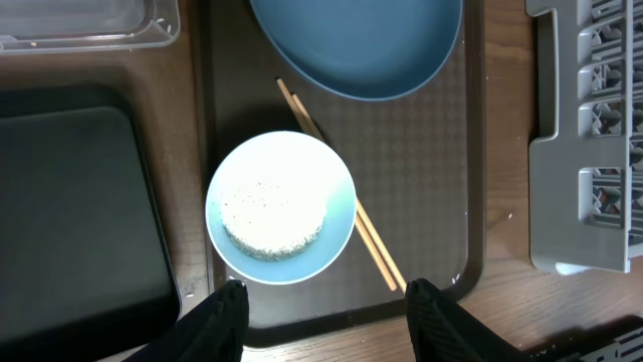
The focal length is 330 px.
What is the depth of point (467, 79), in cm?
36.7
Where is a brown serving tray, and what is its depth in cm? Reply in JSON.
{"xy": [407, 141], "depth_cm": 34.5}
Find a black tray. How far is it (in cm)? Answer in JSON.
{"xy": [90, 301], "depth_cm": 25.1}
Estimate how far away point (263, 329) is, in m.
0.30
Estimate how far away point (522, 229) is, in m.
0.41
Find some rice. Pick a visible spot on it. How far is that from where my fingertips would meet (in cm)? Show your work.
Where the fingertips would meet: pixel (320, 297), depth ≈ 9.5 cm
Rice: pixel (273, 212), depth ≈ 28.8 cm
Forward = object depth - fingertip depth = 28.8 - 9.5 = 19.3 cm
Right of the fingertips ≈ -4.3 cm
Down from the fingertips ≈ -0.6 cm
Distance = sqrt(forward^2 + right^2 + down^2) = sqrt(19.3^2 + (-4.3)^2 + (-0.6)^2) = 19.8 cm
